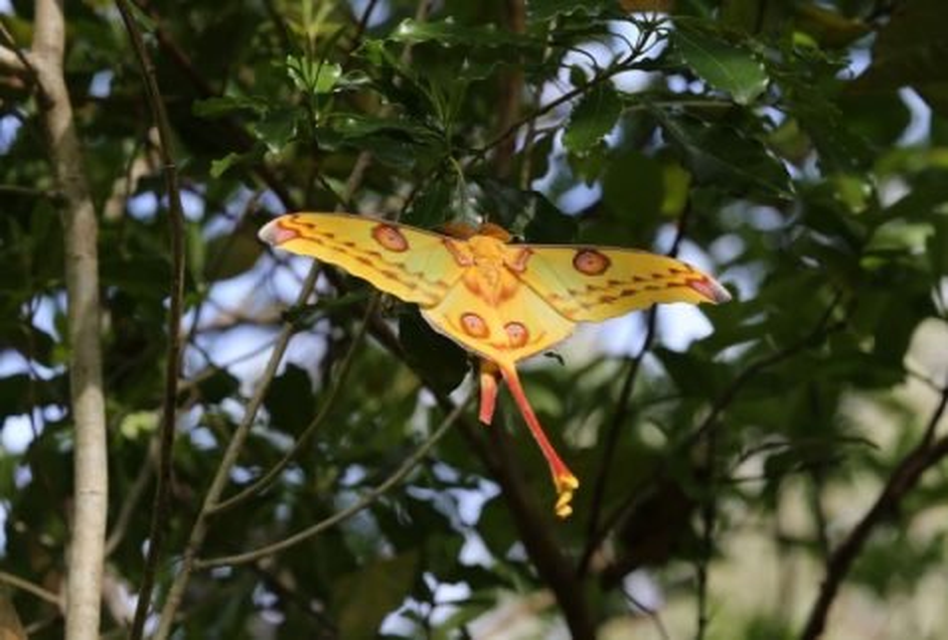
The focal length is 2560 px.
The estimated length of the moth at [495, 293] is 6.8 inches.
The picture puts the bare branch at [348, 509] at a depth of 43.2 inches.
